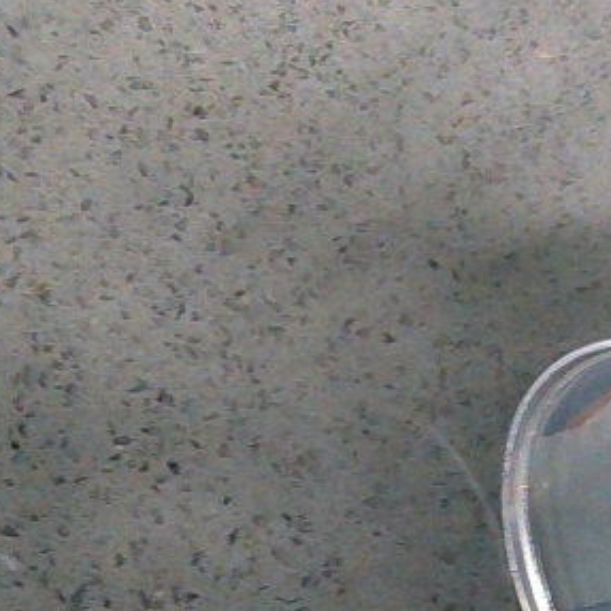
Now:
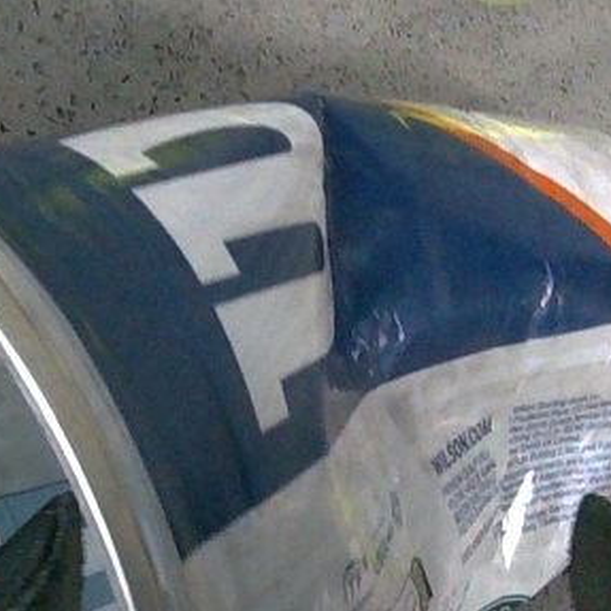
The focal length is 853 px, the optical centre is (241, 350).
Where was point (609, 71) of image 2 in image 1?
out of view
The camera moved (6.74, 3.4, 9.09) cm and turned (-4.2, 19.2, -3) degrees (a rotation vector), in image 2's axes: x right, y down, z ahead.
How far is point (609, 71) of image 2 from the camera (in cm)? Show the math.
Match in image 1: out of view, so can't triangulate
Depth by eye ≈ 32.4 cm
